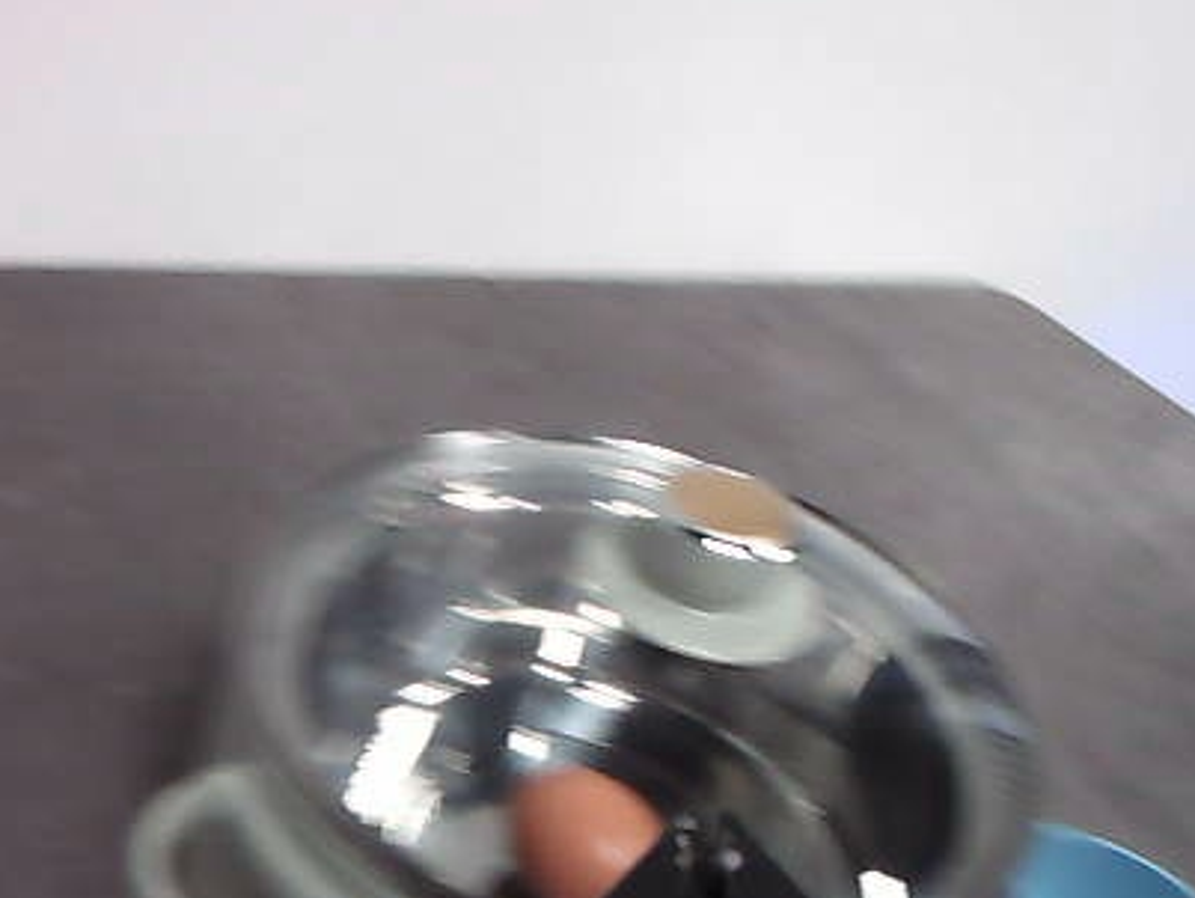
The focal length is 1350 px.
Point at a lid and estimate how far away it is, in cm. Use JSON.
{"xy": [494, 608], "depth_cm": 45.6}
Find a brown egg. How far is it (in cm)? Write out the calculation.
Pixel: (587, 825)
Opposite edges: (523, 881), (617, 781)
Apparent size = sqrt((617 - 523)^2 + (881 - 781)^2) = 137 px
Real size: about 4.1 cm
Distance = focal length * real size / apparent size = 1350 * 4.1 / 137 = 40.4 cm
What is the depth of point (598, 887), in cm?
39.8
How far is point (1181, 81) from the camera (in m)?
1.193
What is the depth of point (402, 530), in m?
0.425
